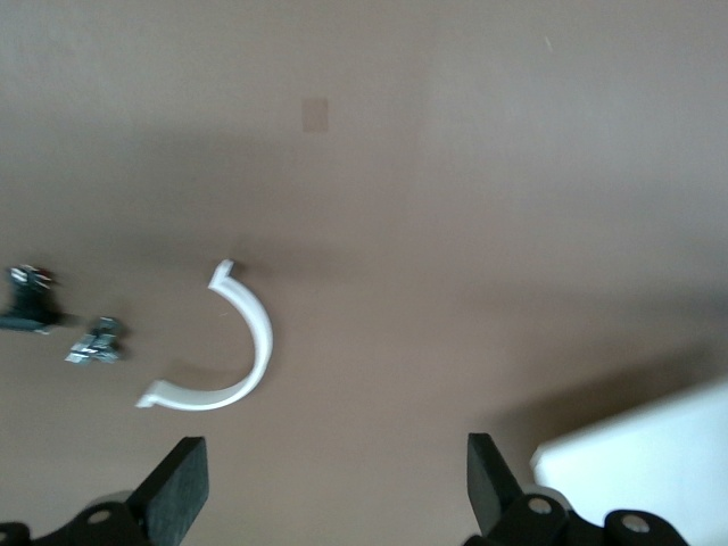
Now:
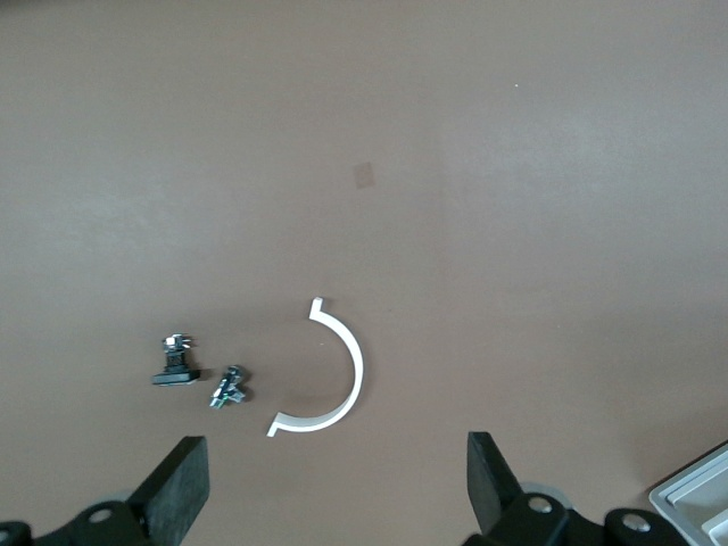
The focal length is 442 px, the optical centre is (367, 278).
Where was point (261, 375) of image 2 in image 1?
[141, 334]
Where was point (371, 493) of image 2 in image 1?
[256, 477]
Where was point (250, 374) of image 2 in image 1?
[127, 331]
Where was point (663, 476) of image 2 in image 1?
hidden
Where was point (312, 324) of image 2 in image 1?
[214, 289]
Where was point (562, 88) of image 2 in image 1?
[604, 60]
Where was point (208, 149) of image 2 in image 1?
[93, 14]
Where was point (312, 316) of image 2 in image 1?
[213, 285]
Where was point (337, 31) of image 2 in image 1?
out of view
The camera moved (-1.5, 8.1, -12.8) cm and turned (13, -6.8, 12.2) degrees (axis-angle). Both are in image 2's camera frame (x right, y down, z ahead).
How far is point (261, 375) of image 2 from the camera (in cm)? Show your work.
Match in image 1: (141, 334)
Lens distortion: small
Without the rotation = (141, 334) rotated by (-13, 6.8, -12.2) degrees = (218, 477)
Disparity in y = 477 - 375 = 102 px
Pixels from centre = 477 - 278 = 199 px
Depth = (focal length * move down - pixels from centre * move ahead) / disparity = (442 * 8.1 - 199 * (-12.8)) / 102 = (3580.2 - (-2547.2)) / 102 = 6127.4 / 102 = 60.1 cm
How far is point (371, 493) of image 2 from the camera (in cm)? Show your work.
Match in image 1: (256, 477)
Lens distortion: small
Without the rotation = (256, 477) rotated by (-13, 6.8, -12.2) degrees = (359, 625)
Disparity in y = 625 - 493 = 132 px
Pixels from centre = 625 - 278 = 347 px
Depth = (focal length * move down - pixels from centre * move ahead) / disparity = (442 * 8.1 - 347 * (-12.8)) / 132 = (3580.2 - (-4441.6)) / 132 = 8021.8 / 132 = 60.8 cm
